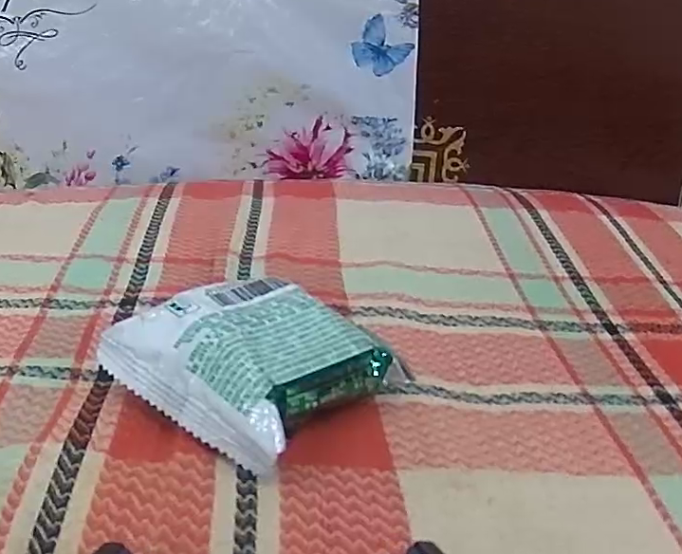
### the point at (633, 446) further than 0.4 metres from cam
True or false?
False

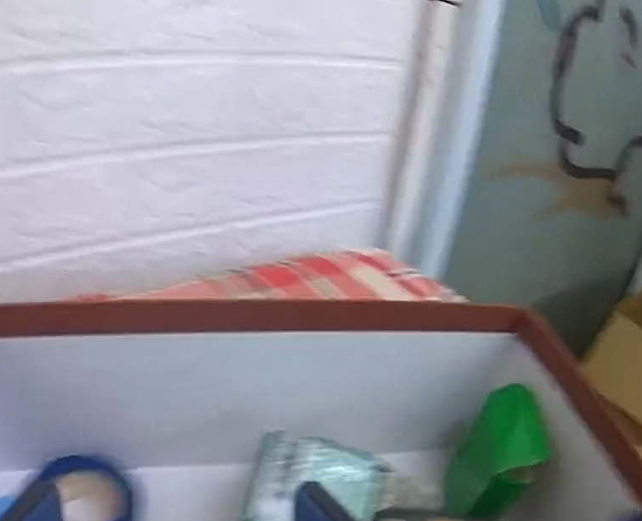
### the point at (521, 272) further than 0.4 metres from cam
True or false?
True

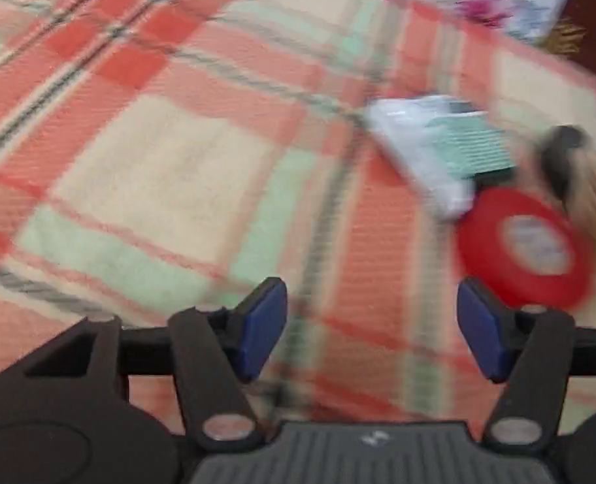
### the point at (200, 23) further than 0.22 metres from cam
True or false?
True

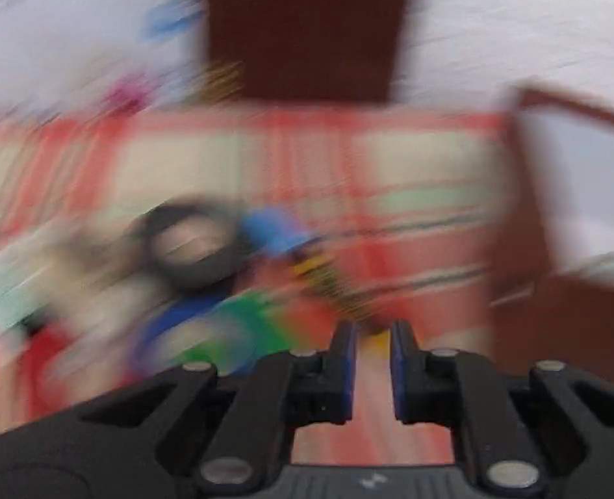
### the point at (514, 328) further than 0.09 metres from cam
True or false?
True

